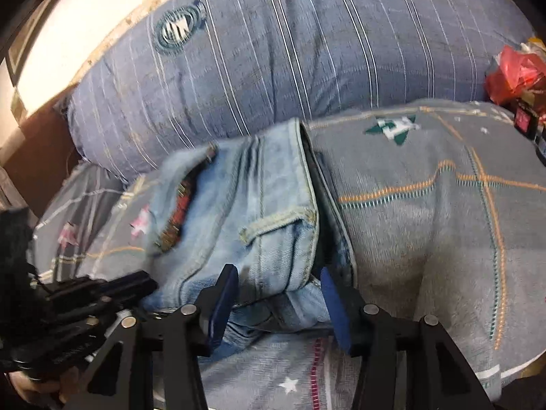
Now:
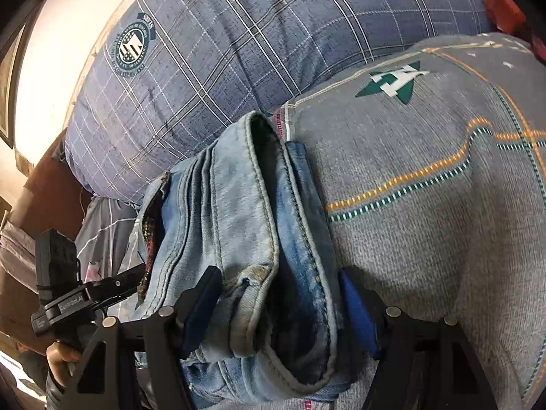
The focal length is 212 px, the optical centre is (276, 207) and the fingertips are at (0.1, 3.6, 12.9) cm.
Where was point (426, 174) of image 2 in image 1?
[406, 190]
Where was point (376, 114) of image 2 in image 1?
[377, 148]
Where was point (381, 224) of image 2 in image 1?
[375, 215]
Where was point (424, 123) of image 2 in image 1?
[409, 160]
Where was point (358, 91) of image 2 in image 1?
[365, 129]
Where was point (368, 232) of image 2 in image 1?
[366, 219]
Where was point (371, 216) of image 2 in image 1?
[368, 209]
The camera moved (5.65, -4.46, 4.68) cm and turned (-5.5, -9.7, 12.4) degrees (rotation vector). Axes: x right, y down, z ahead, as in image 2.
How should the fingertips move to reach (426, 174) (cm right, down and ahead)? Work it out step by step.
Match in image 1: (406, 190)
Lens distortion: too large to triangulate
Depth ≈ 11.4 cm
Right of the camera ≈ 10.0 cm
Down from the camera ≈ -2.2 cm
From the fingertips = (right, down, depth) - fingertips = (10.0, -2.2, 11.4) - (0.1, 3.6, 12.9) = (9.9, -5.8, -1.5) cm
Is that point where the fingertips would close? no
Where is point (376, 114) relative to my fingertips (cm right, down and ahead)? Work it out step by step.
Match in image 1: (377, 148)
Lens distortion: large, but it has little effect on this depth
Without the rotation = (377, 148) rotated by (5.5, 9.7, -12.4) degrees = (410, 90)
Shift in x = 410 - 376 = 34 px
Pixels from centre = 410 - 276 = 134 px
Depth = (focal length · move right - pixels from centre · move ahead) / shift = (212 · 5.65 - 134 · 4.68) / 34 = (1197.8 - 627.12) / 34 = 570.68 / 34 = 16.8 cm
Right of the camera ≈ 9.3 cm
Down from the camera ≈ -8.7 cm
From the fingertips = (right, down, depth) - fingertips = (9.3, -8.7, 16.8) - (0.1, 3.6, 12.9) = (9.2, -12.3, 3.9) cm
Is that point where the fingertips would close? no
